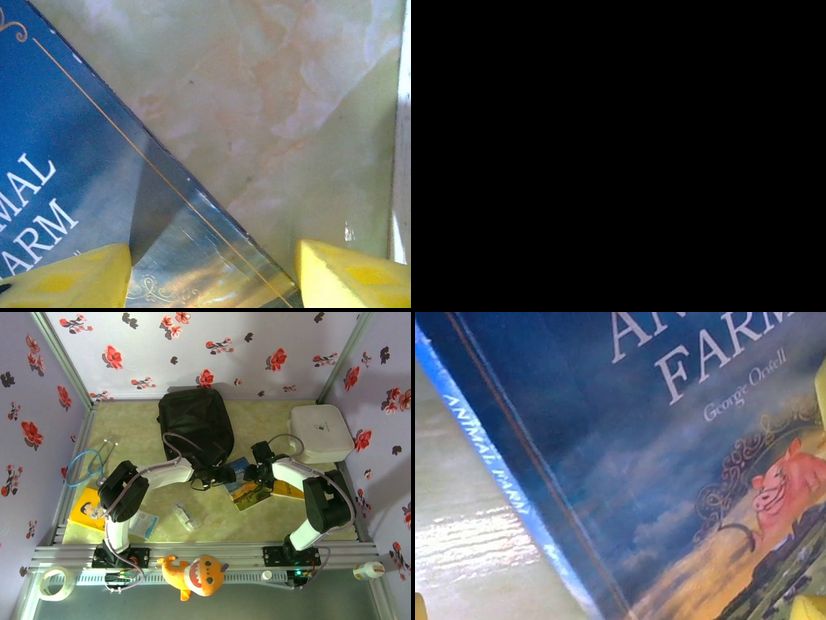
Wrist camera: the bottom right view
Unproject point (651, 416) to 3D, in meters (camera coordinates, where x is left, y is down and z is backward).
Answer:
(-0.008, -0.013, -0.125)

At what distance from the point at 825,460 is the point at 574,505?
3.95 inches

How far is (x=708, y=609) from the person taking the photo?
16.5 centimetres

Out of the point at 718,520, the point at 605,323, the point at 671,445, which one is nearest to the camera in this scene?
the point at 605,323

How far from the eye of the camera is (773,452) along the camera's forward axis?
15.9 centimetres

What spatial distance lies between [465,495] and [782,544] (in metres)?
0.11

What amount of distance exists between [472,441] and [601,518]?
0.04 m

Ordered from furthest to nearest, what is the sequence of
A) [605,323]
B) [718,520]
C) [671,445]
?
1. [718,520]
2. [671,445]
3. [605,323]

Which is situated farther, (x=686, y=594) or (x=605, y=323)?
(x=686, y=594)

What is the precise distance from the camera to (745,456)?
0.497ft

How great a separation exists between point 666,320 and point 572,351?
2.7cm

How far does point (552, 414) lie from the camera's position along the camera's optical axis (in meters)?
0.11

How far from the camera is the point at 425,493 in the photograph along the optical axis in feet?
0.38

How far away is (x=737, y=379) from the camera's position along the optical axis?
13.9 cm

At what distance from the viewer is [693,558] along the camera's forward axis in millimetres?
153

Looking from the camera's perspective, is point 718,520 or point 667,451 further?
point 718,520

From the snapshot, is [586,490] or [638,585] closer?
[586,490]

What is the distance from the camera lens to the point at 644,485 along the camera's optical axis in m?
0.13

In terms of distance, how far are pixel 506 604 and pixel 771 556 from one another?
0.09 meters

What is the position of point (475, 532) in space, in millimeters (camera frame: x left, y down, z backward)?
(37, 17, -126)

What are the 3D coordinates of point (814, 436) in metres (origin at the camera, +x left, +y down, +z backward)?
(-0.065, -0.010, -0.168)

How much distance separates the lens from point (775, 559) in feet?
0.58
